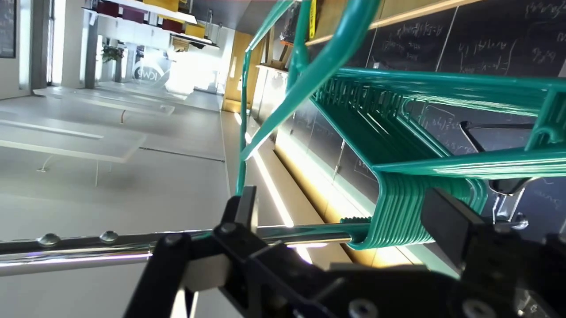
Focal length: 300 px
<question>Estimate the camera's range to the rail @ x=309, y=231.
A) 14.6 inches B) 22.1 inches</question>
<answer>A</answer>
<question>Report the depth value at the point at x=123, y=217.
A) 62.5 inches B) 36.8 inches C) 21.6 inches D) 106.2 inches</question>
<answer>D</answer>
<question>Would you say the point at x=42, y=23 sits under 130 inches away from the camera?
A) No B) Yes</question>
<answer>A</answer>
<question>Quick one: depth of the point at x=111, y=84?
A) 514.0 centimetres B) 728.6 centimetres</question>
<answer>B</answer>
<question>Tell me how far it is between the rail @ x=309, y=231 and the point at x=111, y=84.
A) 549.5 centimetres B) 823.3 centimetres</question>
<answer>B</answer>
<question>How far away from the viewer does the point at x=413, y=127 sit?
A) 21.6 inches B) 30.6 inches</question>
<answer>A</answer>
